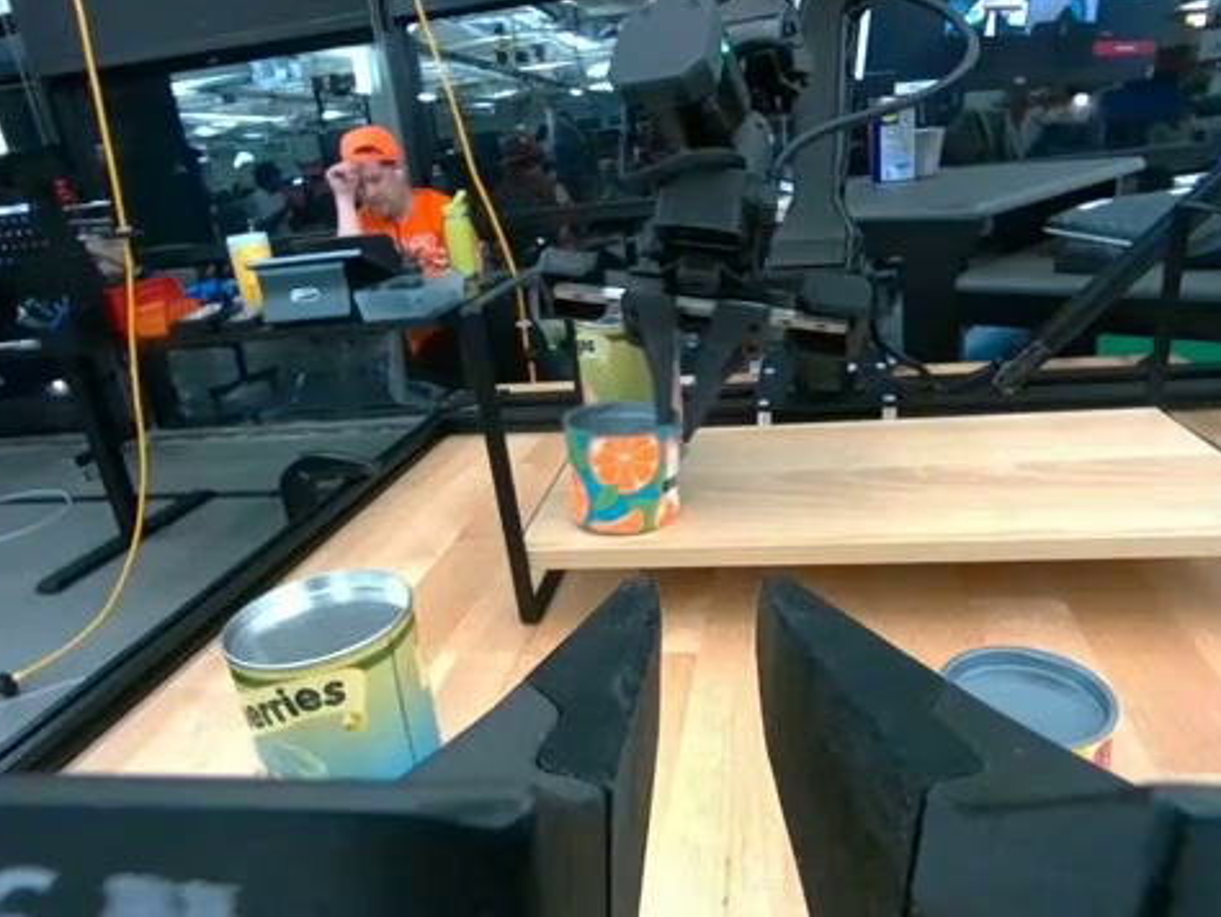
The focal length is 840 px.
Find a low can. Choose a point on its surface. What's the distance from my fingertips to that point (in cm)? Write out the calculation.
Where the fingertips would meet: pixel (702, 608), depth ~ 11.0 cm
Low can: pixel (323, 637), depth ~ 30.7 cm
Forward = object depth - fingertip depth = 30.7 - 11.0 = 19.7 cm
Right of the fingertips ~ -12.2 cm
Down from the fingertips ~ 4.6 cm
Total distance = sqrt(forward**2 + right**2 + down**2) = sqrt(19.7**2 + (-12.2)**2 + 4.6**2) = 23.6 cm
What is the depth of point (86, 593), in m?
2.586
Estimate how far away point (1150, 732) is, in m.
0.347
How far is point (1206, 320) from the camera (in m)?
0.830
